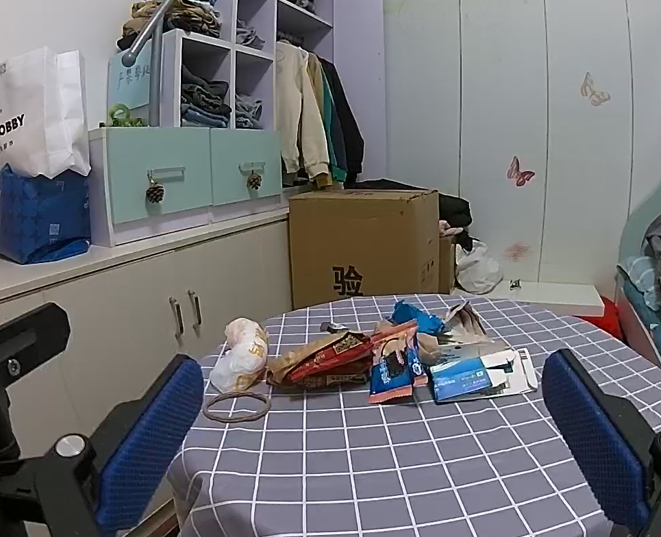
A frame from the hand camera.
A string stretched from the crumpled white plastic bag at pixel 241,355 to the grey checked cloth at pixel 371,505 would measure 24.3 cm.
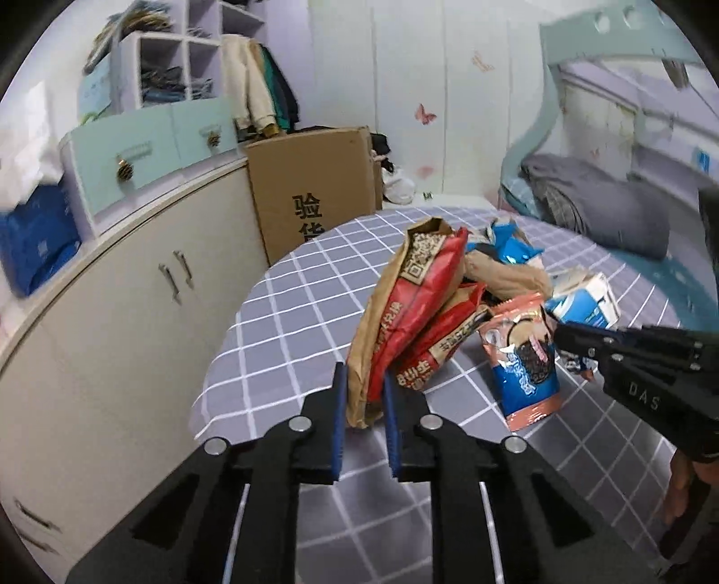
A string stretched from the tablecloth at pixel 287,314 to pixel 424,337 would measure 16.6 cm.
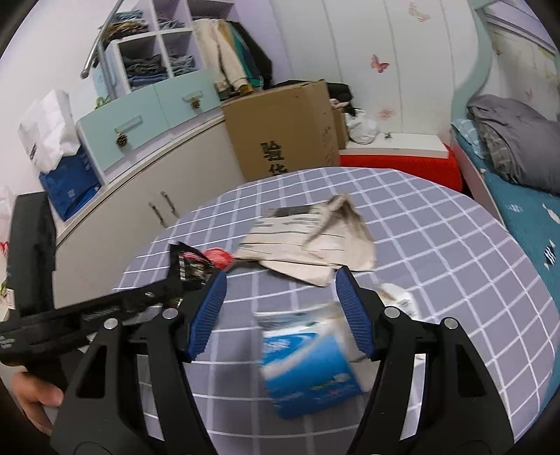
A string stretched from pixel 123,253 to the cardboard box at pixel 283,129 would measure 82.9 cm.
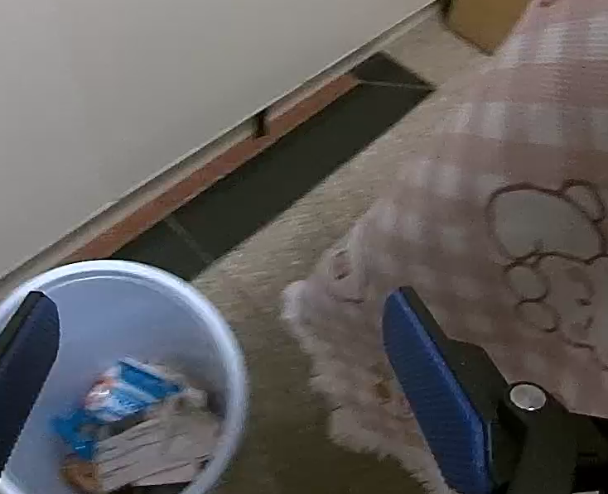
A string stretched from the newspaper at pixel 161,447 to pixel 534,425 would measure 53.4 cm.
